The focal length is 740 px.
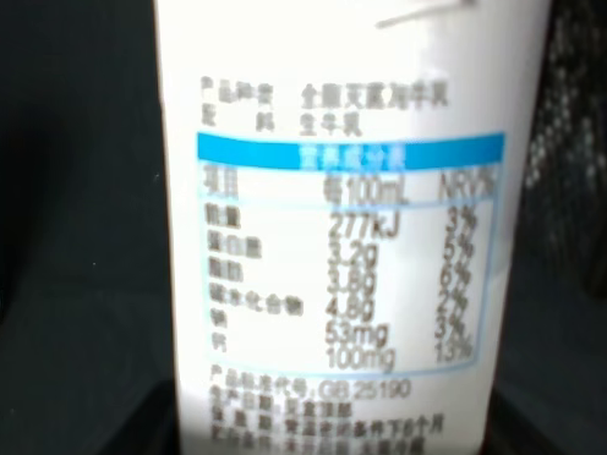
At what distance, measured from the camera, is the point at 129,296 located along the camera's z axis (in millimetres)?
388

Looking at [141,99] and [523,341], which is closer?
[523,341]

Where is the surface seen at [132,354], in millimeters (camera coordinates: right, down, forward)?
(-88, 65, 380)

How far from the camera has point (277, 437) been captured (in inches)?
3.34

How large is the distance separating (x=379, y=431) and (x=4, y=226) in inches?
14.18

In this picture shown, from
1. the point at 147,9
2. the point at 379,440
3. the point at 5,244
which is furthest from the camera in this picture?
the point at 147,9

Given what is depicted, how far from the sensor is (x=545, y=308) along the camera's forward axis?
0.376 meters

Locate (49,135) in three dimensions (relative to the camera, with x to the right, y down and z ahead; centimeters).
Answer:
(-14.1, -5.1, 41.3)

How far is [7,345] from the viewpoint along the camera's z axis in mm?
385

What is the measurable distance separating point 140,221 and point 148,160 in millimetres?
35

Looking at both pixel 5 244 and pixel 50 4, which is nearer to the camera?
pixel 5 244

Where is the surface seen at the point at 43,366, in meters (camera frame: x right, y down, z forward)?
(-0.134, 0.072, 0.381)

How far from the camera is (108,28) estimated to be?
42.8 centimetres

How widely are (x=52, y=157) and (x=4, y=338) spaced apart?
0.101 m

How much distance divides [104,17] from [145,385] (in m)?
0.211

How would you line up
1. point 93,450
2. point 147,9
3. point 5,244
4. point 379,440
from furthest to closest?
point 147,9 > point 5,244 > point 93,450 > point 379,440

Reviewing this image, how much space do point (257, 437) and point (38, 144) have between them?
0.362 m

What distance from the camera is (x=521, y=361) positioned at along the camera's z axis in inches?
14.58

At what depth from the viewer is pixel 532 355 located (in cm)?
37.1

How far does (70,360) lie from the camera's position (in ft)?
1.249

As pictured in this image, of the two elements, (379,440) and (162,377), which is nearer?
(379,440)

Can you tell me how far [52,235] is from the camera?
1.306 ft
